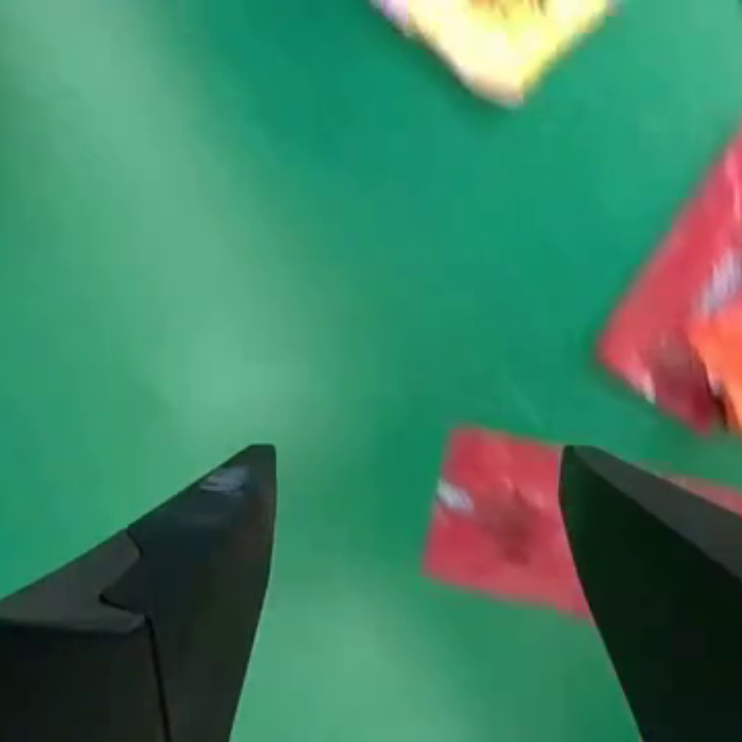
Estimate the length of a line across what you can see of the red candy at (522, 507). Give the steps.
Real span: about 5.5 cm
Edges: (502, 598), (537, 444)
Apparent span = sqrt((537 - 502)^2 + (598 - 444)^2) = 158 px
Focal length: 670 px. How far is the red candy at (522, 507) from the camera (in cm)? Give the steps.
Depth = focal length * real span / apparent span = 670 * 5.5 / 158 = 23.3 cm
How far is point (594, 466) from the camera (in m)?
0.097
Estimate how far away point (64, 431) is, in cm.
24.0
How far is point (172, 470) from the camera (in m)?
0.238
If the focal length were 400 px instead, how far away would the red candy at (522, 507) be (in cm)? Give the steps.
Depth = focal length * real span / apparent span = 400 * 5.5 / 158 = 13.9 cm
